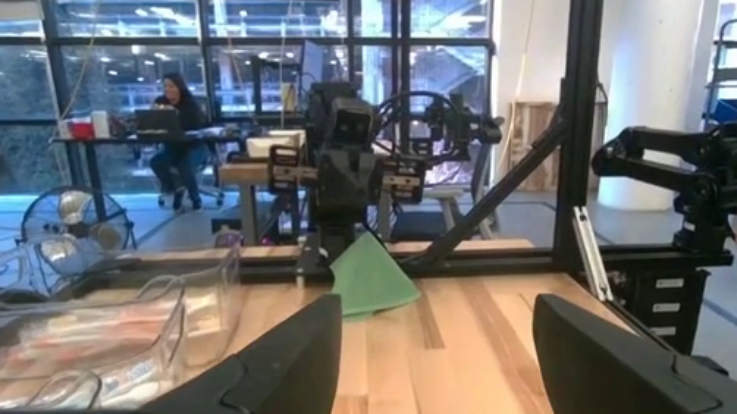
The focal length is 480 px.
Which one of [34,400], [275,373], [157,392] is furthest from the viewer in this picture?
[34,400]

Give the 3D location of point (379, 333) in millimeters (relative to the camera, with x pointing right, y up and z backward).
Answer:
(14, -152, -560)

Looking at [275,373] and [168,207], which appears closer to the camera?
[275,373]

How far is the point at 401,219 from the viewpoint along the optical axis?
2642mm

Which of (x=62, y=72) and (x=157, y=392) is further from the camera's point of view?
(x=62, y=72)

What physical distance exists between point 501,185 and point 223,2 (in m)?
4.029

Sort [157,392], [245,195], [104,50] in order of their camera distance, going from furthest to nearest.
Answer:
[104,50], [245,195], [157,392]

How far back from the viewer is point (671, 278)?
2.379 feet

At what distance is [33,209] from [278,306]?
316.8 centimetres

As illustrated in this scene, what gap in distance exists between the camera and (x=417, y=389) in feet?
1.466

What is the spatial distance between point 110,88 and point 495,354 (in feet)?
15.115

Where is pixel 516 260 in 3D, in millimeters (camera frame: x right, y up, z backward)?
(237, -86, -743)

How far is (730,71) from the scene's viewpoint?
3950mm

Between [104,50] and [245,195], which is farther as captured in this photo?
[104,50]

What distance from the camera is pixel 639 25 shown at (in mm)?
3656

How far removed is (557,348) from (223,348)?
1.661 ft

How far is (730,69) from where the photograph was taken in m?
3.926

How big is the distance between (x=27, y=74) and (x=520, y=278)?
16.269 ft

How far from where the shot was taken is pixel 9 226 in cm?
368.8

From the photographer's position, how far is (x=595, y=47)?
0.659 m

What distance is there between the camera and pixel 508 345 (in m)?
0.520

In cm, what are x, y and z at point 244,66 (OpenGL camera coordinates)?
(-100.2, 113.9, -401.9)

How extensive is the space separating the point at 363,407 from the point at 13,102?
5.100m
